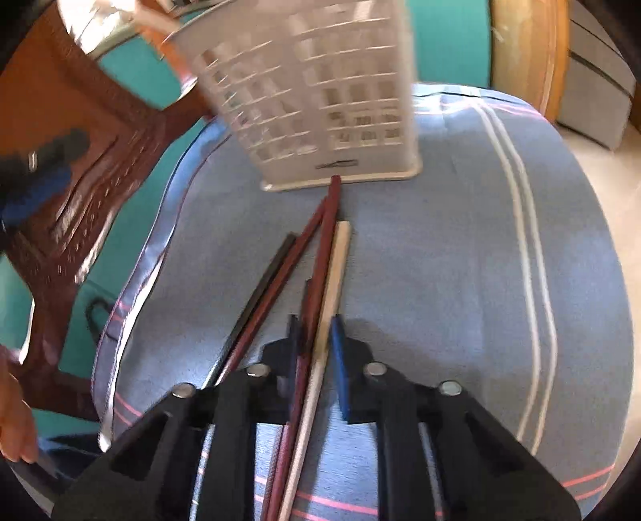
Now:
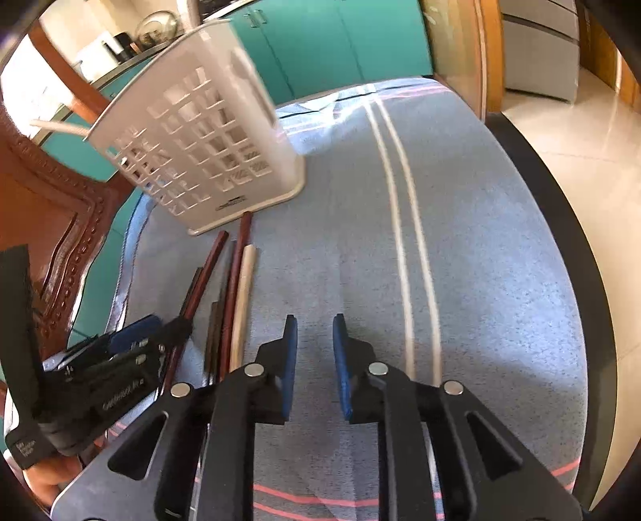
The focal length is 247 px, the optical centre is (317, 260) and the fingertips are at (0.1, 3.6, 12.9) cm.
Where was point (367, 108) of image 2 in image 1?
[480, 112]
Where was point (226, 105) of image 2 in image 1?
[392, 52]
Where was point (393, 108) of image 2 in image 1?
[505, 120]
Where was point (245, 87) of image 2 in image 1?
[408, 44]
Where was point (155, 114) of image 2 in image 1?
[297, 28]
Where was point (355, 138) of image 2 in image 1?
[473, 138]
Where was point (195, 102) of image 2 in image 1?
[358, 35]
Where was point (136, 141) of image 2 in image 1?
[246, 55]
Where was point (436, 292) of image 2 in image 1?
[554, 312]
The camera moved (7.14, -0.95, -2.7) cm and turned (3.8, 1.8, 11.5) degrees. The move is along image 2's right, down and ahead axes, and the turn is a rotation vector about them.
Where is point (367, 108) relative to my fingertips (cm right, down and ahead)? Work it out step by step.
Same point in image 1: (480, 112)
Lens distortion: too large to triangulate
Estimated depth: about 21.4 cm
Right of the camera: about 5.2 cm
Down from the camera: about -15.5 cm
Offset = (right, down, depth) - fingertips = (5.2, -15.5, 21.4) - (0.1, 3.6, 12.9) = (5.1, -19.1, 8.5) cm
Between the fingers? no
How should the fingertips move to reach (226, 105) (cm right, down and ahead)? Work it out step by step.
Same point in image 1: (392, 52)
Lens distortion: too large to triangulate
Estimated depth: about 12.7 cm
Right of the camera: about -5.8 cm
Down from the camera: about -9.9 cm
Offset = (right, down, depth) - fingertips = (-5.8, -9.9, 12.7) - (0.1, 3.6, 12.9) = (-5.9, -13.5, -0.2) cm
Between the fingers? no
